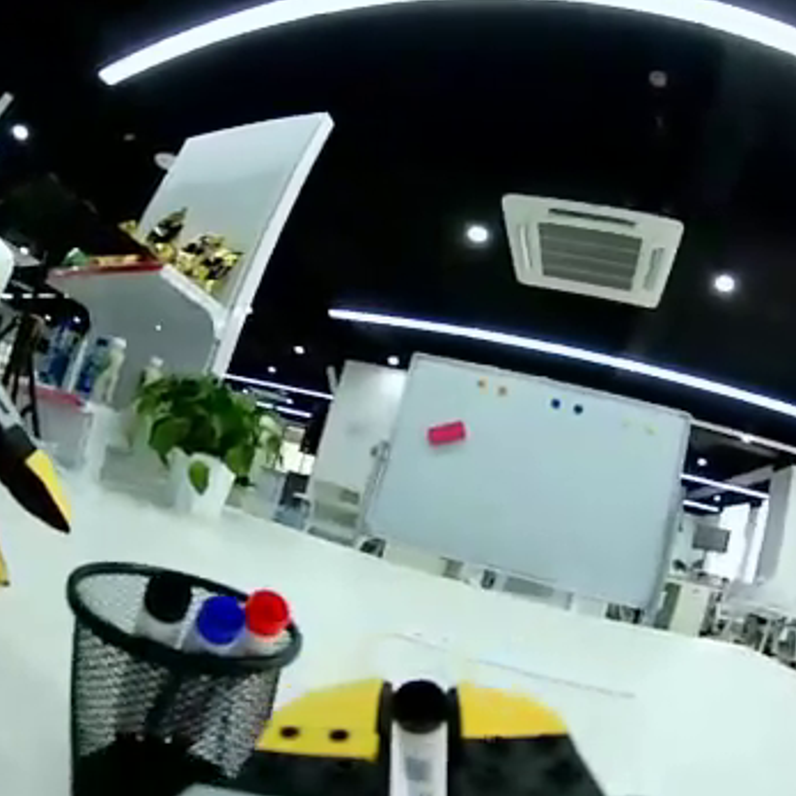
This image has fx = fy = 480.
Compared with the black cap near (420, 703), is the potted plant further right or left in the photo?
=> left
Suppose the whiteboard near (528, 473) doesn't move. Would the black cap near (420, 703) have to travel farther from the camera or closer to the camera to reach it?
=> farther
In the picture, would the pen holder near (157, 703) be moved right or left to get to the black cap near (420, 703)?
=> right
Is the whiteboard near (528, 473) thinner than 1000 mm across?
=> yes
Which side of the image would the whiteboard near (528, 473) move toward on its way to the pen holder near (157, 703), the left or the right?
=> left
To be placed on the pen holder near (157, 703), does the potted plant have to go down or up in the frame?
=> down
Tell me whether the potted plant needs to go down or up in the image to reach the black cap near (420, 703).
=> down
